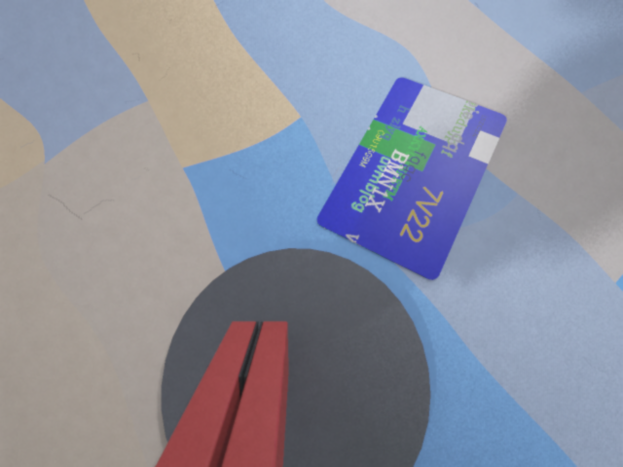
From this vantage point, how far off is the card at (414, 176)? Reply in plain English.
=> Seen from the camera, the card at (414, 176) lies at a depth of 14.4 centimetres.
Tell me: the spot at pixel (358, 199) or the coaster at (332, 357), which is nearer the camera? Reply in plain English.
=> From the camera's viewpoint, the closer of the spot at pixel (358, 199) and the coaster at (332, 357) is the coaster at (332, 357).
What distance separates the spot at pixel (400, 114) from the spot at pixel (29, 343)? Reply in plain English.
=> The estimated distance from the spot at pixel (29, 343) to the spot at pixel (400, 114) is 18.3 centimetres.
